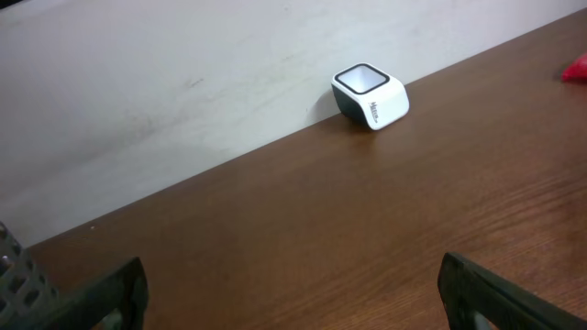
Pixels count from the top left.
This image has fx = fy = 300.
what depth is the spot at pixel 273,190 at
Around 47.5cm.

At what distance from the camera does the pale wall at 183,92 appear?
56.6cm from the camera.

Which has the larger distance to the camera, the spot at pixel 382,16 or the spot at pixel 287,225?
The spot at pixel 382,16 lies farther out.

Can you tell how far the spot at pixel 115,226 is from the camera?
Around 55.5cm.

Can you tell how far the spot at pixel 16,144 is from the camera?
Its depth is about 54.5cm.

